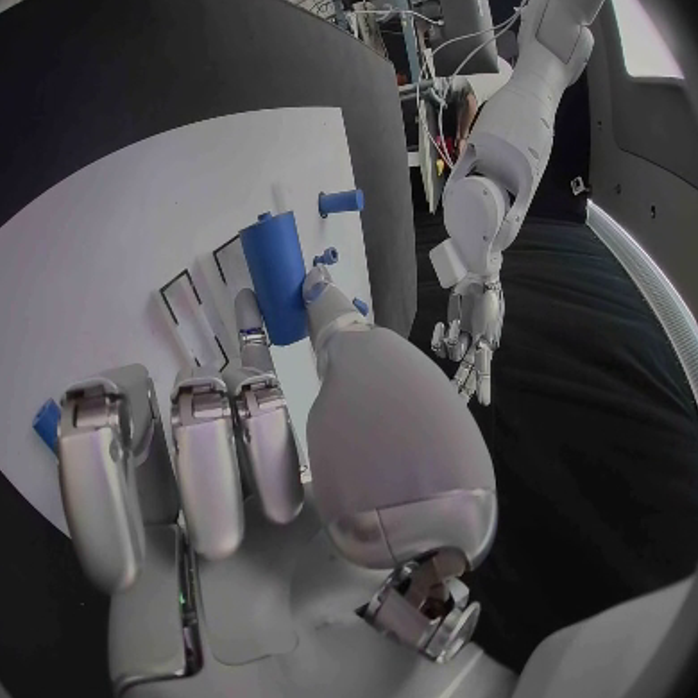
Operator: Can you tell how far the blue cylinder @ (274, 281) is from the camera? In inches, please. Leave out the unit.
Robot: 4.9
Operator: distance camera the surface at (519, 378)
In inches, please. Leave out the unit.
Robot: 33.7
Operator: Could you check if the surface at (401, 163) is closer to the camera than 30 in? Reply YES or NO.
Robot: YES
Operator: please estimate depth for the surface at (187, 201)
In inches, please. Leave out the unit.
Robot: 4.3
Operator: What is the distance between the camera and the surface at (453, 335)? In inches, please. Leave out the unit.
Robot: 15.1
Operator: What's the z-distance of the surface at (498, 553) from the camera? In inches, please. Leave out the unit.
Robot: 20.0
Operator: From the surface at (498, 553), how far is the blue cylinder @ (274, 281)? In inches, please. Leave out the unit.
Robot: 30.0
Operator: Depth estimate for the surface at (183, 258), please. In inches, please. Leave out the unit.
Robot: 4.5
